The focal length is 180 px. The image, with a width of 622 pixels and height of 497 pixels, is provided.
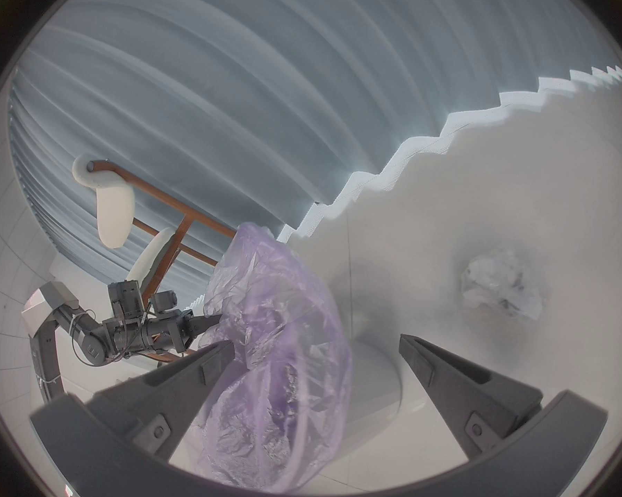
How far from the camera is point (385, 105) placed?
0.415 m

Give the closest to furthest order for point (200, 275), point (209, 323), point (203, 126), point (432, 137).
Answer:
point (209, 323)
point (432, 137)
point (203, 126)
point (200, 275)

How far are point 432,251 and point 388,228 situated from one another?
0.450 ft

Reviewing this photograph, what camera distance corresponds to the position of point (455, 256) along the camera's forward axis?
10.65 inches

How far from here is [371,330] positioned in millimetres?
326

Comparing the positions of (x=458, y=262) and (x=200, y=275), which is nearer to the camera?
(x=458, y=262)

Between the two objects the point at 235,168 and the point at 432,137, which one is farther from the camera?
the point at 235,168

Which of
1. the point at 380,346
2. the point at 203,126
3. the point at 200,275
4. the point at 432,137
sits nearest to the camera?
the point at 380,346

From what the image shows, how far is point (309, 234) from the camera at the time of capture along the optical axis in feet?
2.279

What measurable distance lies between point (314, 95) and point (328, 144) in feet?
0.625

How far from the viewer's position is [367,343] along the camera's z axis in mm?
316

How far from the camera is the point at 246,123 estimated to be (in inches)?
16.52

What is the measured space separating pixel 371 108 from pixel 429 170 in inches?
9.37

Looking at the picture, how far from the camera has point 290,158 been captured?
504mm

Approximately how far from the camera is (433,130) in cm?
39.5

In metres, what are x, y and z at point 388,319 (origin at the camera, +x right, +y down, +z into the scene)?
(0.147, 0.136, 0.312)

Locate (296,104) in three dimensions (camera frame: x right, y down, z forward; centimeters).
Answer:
(-4.4, -41.7, 44.0)

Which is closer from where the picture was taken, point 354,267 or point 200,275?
point 354,267

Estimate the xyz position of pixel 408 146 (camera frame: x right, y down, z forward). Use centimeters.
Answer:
(31.5, -33.6, 49.5)

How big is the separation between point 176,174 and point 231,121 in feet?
1.177

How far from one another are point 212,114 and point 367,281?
0.594 m

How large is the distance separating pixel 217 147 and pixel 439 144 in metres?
0.696

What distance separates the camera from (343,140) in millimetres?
470
